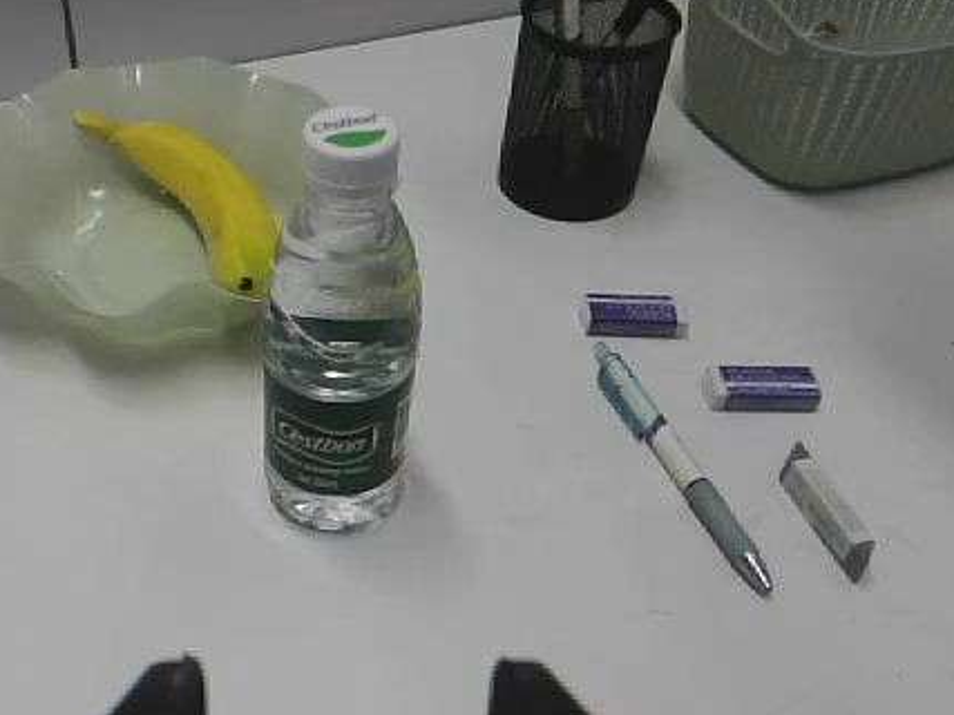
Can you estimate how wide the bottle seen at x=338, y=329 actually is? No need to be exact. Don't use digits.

fifty-five millimetres

